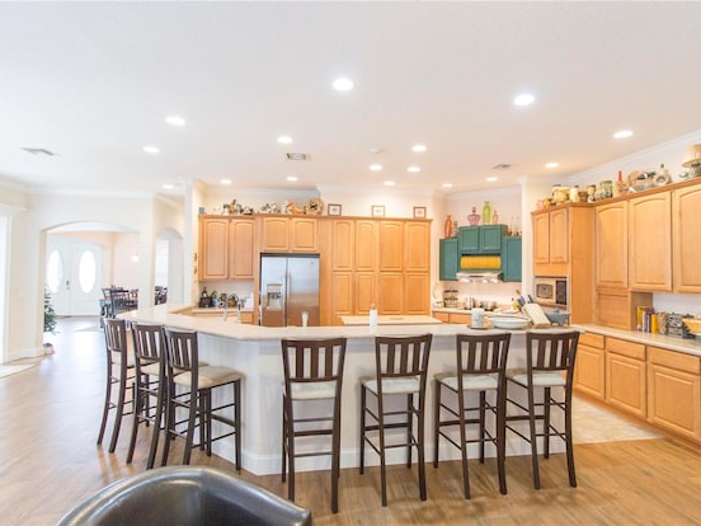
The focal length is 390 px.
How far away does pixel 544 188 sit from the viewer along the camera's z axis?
5.87 metres

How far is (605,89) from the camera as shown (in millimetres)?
2971

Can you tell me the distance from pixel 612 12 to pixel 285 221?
16.7 feet

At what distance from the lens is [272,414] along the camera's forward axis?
3.07 meters

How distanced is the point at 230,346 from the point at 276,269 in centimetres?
302

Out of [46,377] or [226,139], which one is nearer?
[226,139]

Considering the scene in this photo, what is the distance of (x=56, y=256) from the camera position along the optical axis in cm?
1225

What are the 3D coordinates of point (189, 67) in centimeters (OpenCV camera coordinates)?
(-113, -138, 282)

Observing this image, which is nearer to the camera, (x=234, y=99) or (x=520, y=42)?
(x=520, y=42)

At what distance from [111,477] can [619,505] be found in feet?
11.9

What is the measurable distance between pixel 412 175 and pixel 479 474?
4.12 m

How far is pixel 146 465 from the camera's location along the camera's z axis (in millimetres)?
3147

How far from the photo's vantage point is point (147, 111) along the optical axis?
361 centimetres

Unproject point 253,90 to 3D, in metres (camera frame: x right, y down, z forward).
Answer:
(-0.77, -1.38, 3.18)

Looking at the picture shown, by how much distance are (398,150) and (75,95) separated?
312 centimetres

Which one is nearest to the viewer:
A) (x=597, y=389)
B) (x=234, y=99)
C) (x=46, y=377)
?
(x=234, y=99)

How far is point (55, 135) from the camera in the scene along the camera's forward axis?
433 centimetres

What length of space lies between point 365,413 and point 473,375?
886mm

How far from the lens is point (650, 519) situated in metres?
2.38

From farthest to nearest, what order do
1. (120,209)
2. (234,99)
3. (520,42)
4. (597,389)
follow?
(120,209), (597,389), (234,99), (520,42)

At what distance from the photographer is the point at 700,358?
10.5 feet

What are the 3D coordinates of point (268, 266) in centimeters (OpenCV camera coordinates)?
(-129, 5, 629)
